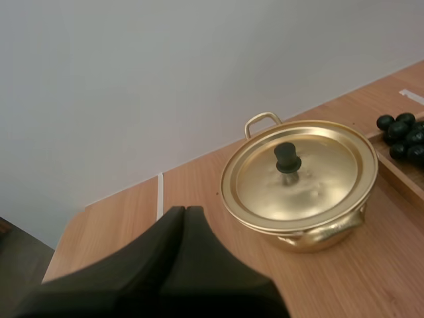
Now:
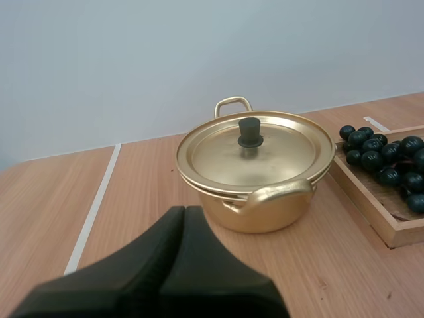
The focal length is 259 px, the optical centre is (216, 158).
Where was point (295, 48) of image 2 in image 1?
[310, 41]
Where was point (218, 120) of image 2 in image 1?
[251, 142]
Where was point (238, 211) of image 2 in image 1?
[295, 243]
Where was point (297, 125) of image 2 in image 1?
[332, 133]
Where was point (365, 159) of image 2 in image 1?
[411, 154]
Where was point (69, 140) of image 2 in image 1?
[116, 180]
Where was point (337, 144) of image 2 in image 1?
[376, 136]
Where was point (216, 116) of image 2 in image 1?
[248, 138]
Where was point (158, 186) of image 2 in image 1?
[208, 213]
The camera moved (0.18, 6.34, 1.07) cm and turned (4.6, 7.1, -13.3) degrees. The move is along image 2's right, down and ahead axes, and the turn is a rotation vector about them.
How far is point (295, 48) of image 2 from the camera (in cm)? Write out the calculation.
Match in image 1: (310, 41)
Lens distortion: small
With the camera's turn undone = (310, 41) rotated by (-4.6, -7.1, 13.3) degrees = (293, 88)
Disparity in y = 88 - 48 = 40 px
Pixels from centre = 88 - 158 = -70 px
Depth = (focal length * move down - pixels from centre * move ahead) / disparity = (259 * 6.34 - (-70) * 1.07) / 40 = (1642.06 - (-74.9)) / 40 = 1716.96 / 40 = 42.9 cm
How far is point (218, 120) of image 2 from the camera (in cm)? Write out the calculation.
Match in image 1: (251, 142)
Lens distortion: small
With the camera's turn undone = (251, 142) rotated by (-4.6, -7.1, 13.3) degrees = (219, 167)
Disparity in y = 167 - 120 = 47 px
Pixels from centre = 167 - 158 = 9 px
Depth = (focal length * move down - pixels from centre * move ahead) / disparity = (259 * 6.34 - 9 * 1.07) / 47 = (1642.06 - 9.63) / 47 = 1632.43 / 47 = 34.7 cm
